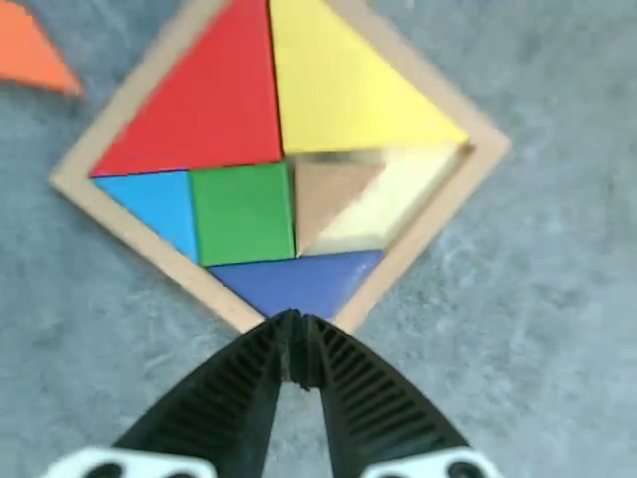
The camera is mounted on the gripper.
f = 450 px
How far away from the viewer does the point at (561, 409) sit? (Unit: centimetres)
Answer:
18.9 centimetres
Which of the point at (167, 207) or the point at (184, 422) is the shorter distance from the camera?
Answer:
the point at (184, 422)
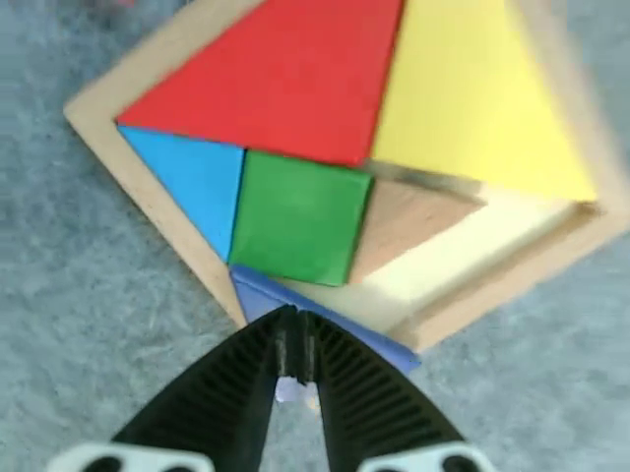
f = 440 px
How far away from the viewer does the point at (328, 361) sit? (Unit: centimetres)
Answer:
10.4 centimetres
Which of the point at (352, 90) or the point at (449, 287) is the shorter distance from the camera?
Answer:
the point at (352, 90)
